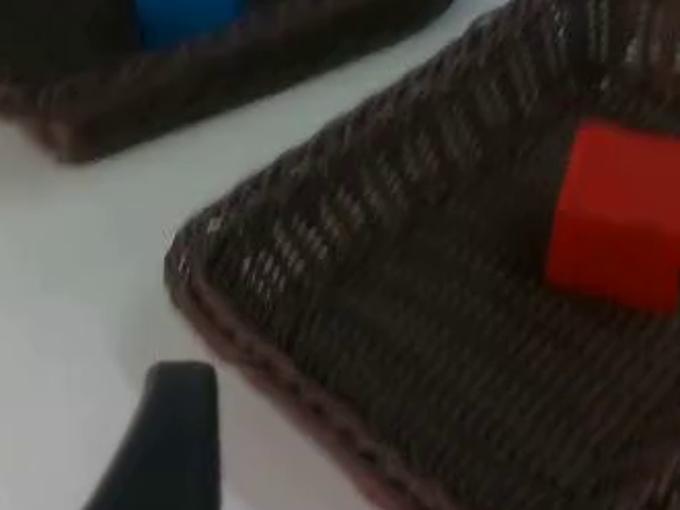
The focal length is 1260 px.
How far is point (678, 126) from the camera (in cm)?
57.0
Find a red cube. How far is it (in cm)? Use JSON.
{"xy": [633, 190], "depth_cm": 48.0}
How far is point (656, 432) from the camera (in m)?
0.455
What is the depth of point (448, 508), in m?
0.391
